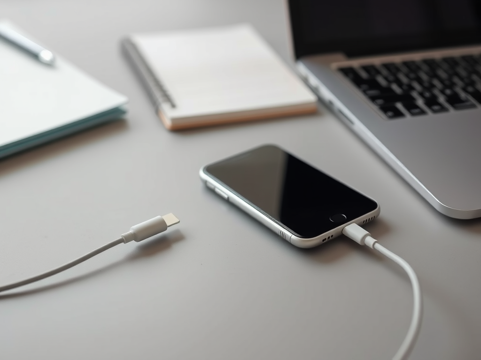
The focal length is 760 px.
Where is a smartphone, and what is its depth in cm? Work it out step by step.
Position in the image: (289, 195)
Opposite edges: (204, 166), (368, 221)
Size in pixels = √((368 - 204)² + (221 - 166)²) = 173 px
Physical size ≈ 12.6 cm
Depth = focal length × physical size / size in pixels = 760 × 12.6 / 173 = 55.4 cm
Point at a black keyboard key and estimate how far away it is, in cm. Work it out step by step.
Position in the image: (391, 99)
Opposite edges: (371, 100), (414, 97)
Size in pixels = √((414 - 371)² + (100 - 97)²) = 43 px
Physical size ≈ 3.6 cm
Depth = focal length × physical size / size in pixels = 760 × 3.6 / 43 = 63.6 cm
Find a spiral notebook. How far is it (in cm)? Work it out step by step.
Position in the image: (216, 77)
Opposite edges: (131, 61), (315, 97)
Size in pixels = √((315 - 131)² + (97 - 61)²) = 187 px
Physical size ≈ 17.6 cm
Depth = focal length × physical size / size in pixels = 760 × 17.6 / 187 = 71.5 cm
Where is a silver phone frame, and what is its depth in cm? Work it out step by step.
Position in the image: (276, 225)
Opposite edges: (201, 179), (372, 220)
Size in pixels = √((372 - 201)² + (220 - 179)²) = 176 px
Physical size ≈ 12.3 cm
Depth = focal length × physical size / size in pixels = 760 × 12.3 / 176 = 53.1 cm
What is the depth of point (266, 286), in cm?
49.9
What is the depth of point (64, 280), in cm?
50.2
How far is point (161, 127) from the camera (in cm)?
65.4
